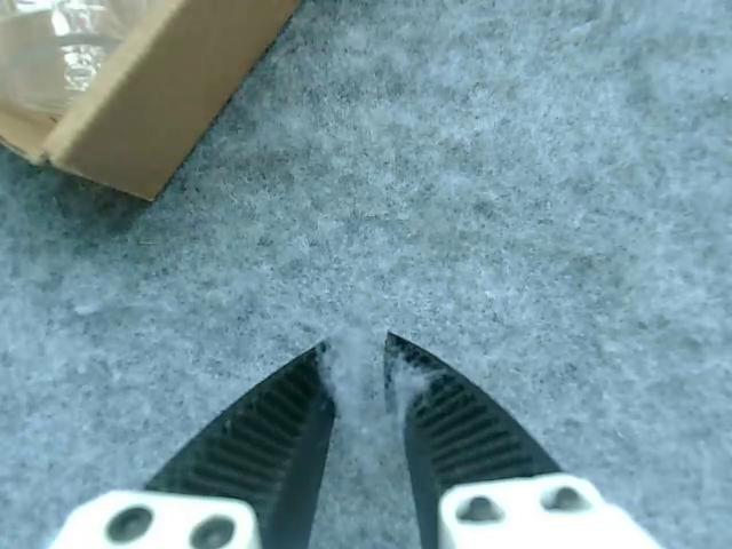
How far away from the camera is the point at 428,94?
0.442 feet

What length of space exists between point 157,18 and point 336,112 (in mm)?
51

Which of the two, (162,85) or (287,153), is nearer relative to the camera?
(162,85)

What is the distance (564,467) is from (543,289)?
44mm

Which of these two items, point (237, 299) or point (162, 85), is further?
point (237, 299)

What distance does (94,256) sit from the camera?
141 millimetres

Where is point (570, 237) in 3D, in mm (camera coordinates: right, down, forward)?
(51, -9, 130)

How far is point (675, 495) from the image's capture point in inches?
4.92

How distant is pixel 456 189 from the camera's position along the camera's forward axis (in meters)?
0.133

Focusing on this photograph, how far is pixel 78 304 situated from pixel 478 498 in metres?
0.116

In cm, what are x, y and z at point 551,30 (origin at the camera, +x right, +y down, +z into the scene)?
(4.8, -6.2, 13.3)

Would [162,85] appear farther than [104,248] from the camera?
No

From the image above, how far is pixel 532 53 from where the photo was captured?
133 mm

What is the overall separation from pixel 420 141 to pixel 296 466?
0.085 metres

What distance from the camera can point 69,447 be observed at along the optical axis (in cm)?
13.9

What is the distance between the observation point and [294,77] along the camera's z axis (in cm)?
13.8

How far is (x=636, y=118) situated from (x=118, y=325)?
14.4 cm

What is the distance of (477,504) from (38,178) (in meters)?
0.140

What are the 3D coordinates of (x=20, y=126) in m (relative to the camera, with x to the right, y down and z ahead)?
(-0.072, -0.030, 0.107)

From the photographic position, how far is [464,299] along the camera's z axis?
0.131m

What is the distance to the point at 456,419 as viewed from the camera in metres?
0.105
